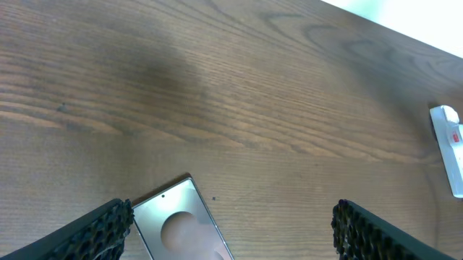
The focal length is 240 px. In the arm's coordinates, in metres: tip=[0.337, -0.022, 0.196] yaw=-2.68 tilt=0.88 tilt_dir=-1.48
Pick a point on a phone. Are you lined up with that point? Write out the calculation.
Phone: pixel (179, 231)
Going straight down, the gripper lands at: (164, 213)
Offset right in the picture: about 0.018 m
Offset up in the picture: about -0.019 m
Picture right, in the arm's axes = (cos(yaw), sin(yaw)) = (cos(-2.68), sin(-2.68)) = (-0.895, -0.445)
Picture up, in the arm's axes = (-sin(yaw), cos(yaw)) = (0.445, -0.895)
Move = offset right * picture right + offset up * picture up = 0.018 * (-0.895, -0.445) + (-0.019) * (0.445, -0.895) = (-0.025, 0.009) m
New position = tip + move = (0.337, -0.022) + (-0.025, 0.009) = (0.312, -0.013) m
Length of the move = sqrt((-0.025)^2 + 0.009^2) = 0.027 m
Lined up (within 0.02 m)? 0.027 >= 0.02, so no
